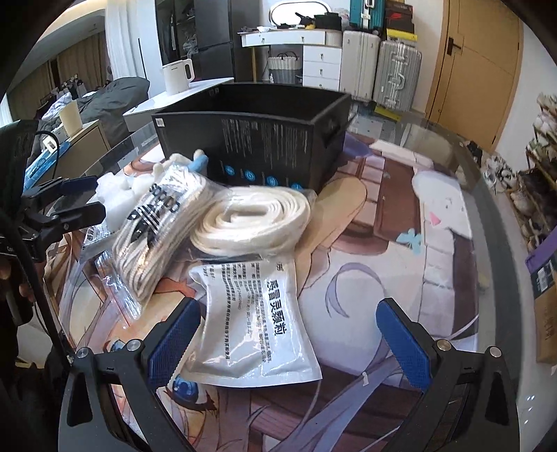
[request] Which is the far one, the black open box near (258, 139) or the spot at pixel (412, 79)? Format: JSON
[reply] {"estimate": "spot at pixel (412, 79)"}
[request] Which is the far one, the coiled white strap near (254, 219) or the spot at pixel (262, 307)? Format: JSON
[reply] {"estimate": "coiled white strap near (254, 219)"}
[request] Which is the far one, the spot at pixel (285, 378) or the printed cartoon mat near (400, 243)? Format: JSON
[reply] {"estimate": "printed cartoon mat near (400, 243)"}
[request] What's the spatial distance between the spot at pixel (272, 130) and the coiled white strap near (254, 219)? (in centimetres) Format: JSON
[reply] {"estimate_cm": 6.2}
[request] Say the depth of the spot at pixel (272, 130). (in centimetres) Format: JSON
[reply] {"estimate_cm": 13.0}
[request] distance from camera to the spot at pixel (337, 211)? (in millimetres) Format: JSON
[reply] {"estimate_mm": 173}
